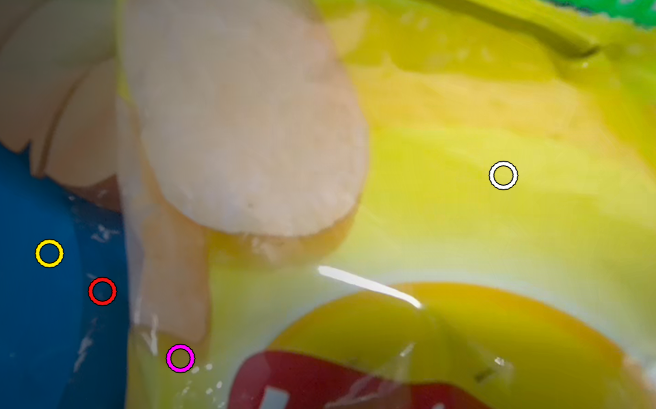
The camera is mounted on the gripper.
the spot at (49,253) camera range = 10cm.
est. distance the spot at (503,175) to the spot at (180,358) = 6cm.
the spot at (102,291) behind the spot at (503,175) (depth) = 3cm.
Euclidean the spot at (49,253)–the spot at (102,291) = 1cm.
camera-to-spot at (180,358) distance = 8cm.
